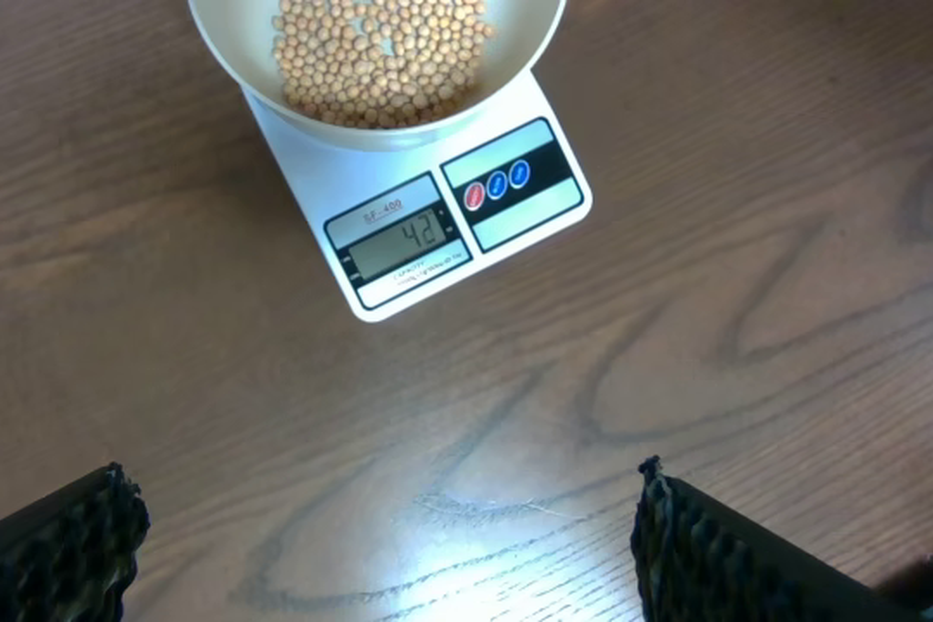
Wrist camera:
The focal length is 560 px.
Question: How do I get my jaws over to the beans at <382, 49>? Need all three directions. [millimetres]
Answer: 7 millimeters left, 67 millimeters up, 251 millimeters forward

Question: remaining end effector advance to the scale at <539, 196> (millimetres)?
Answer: 243 millimeters

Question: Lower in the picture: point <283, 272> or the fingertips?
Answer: the fingertips

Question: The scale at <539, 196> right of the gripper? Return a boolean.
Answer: true

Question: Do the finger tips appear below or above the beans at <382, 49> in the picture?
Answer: below

